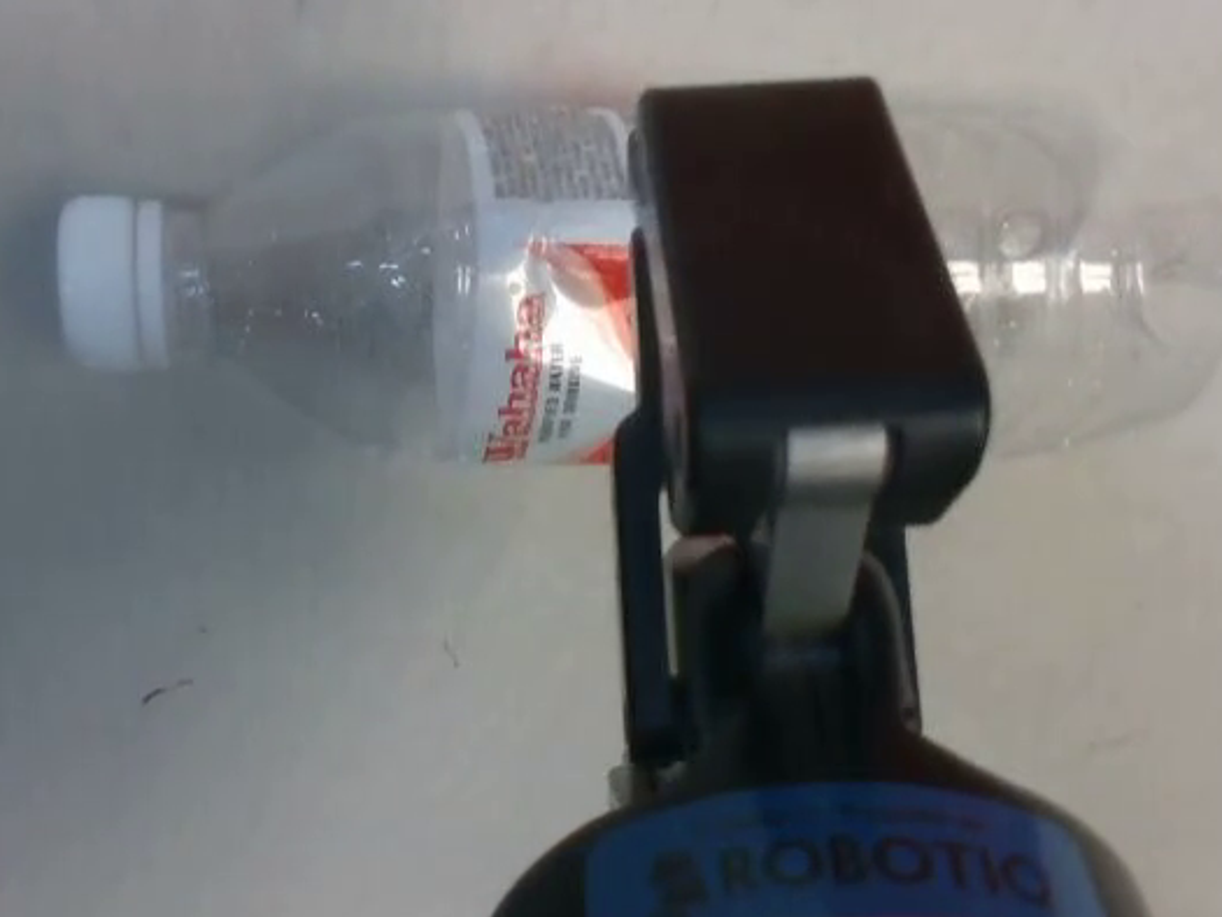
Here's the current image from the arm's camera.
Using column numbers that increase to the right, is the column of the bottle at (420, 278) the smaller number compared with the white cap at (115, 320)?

no

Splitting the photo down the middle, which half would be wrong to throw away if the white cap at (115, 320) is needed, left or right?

left

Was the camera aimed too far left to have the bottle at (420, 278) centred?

no

